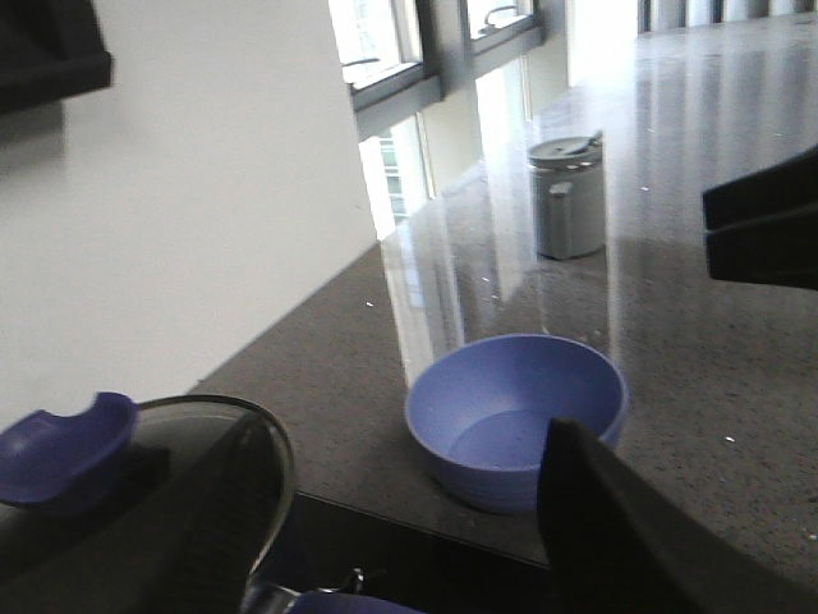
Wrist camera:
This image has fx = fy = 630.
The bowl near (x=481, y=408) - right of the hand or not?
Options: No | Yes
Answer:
Yes
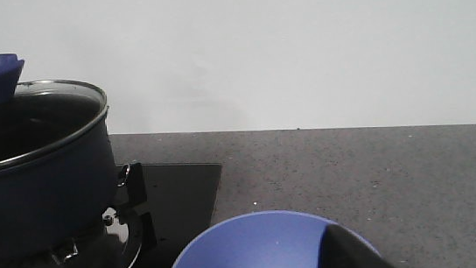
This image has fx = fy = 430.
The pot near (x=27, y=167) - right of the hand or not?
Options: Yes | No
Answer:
No
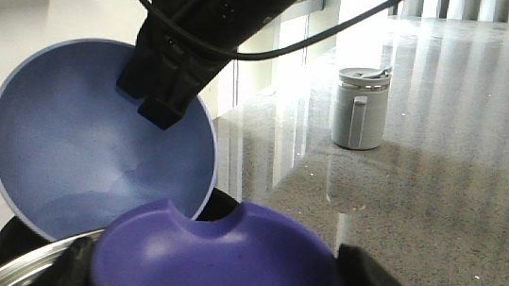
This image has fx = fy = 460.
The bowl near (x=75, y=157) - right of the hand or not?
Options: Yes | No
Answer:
No
